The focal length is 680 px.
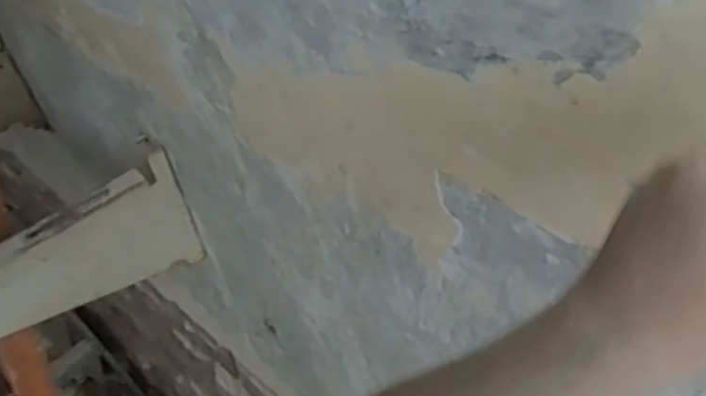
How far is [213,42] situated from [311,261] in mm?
300

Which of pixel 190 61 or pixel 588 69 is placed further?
pixel 190 61

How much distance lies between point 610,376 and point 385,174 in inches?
14.45

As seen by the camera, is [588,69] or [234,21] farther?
[234,21]

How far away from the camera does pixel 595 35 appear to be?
1.160ft

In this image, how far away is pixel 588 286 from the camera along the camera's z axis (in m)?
0.285

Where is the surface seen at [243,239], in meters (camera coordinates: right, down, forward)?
(-0.163, 0.062, 1.060)

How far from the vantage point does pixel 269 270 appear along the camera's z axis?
41.72 inches

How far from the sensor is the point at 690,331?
0.823 feet

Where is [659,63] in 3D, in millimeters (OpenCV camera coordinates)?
(157, -69, 333)

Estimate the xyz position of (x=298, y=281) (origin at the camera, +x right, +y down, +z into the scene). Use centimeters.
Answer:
(-7.2, 11.5, 95.5)

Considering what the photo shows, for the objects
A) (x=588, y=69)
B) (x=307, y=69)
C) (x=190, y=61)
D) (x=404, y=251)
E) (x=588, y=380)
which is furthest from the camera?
(x=190, y=61)

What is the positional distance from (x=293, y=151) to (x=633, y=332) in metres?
0.501

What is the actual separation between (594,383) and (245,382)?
4.191 ft

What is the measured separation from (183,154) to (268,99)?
1.142 ft

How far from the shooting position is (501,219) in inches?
20.38

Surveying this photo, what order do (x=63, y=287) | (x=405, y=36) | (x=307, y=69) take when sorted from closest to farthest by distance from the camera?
(x=405, y=36), (x=307, y=69), (x=63, y=287)

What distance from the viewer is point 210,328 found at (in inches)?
55.99

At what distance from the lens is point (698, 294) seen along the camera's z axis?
0.805 feet

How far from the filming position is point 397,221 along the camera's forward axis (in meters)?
0.645

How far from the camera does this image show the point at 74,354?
271.8 centimetres

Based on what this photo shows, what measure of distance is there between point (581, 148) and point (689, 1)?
0.117 meters

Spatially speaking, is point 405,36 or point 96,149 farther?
point 96,149
